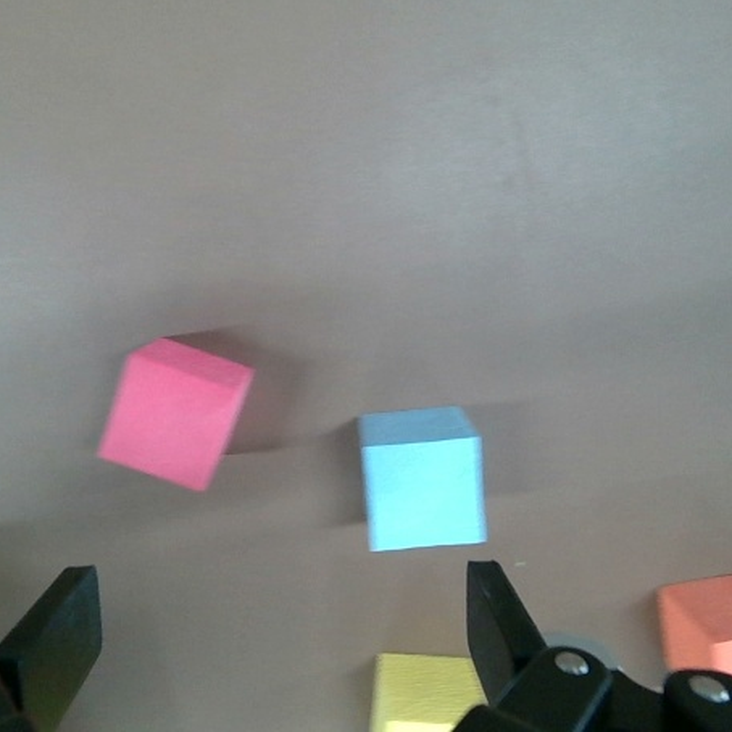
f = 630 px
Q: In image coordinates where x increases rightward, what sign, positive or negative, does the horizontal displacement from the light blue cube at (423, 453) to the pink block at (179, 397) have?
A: negative
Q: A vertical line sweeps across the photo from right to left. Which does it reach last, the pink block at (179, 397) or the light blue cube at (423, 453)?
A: the pink block
